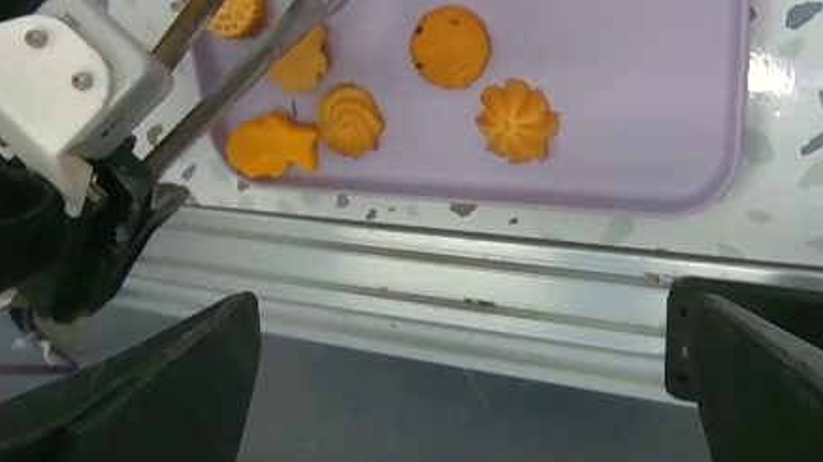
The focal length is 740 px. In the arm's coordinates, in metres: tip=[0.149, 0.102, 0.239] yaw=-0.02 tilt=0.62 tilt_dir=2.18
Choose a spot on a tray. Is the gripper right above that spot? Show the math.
Tray: at (616, 12)
Where the gripper would land: (667, 88)
Error right in the picture ≈ -0.026 m
Error up in the picture ≈ 0.033 m
Picture right, in the arm's axes = (cos(yaw), sin(yaw)) = (cos(-0.02), sin(-0.02)) = (1.000, -0.020)
Picture up, in the arm's axes = (-sin(yaw), cos(yaw)) = (0.020, 1.000)
Move = error right × picture right + error up × picture up = -0.026 × (1.000, -0.020) + 0.033 × (0.020, 1.000) = (-0.025, 0.034) m
Goal = tip + move = (0.149, 0.102) + (-0.025, 0.034) = (0.124, 0.136) m
Distance to move = √((-0.025)² + 0.034²) = 0.042 m
Lined up (within 0.02 m)? 0.042 ≥ 0.02, so no
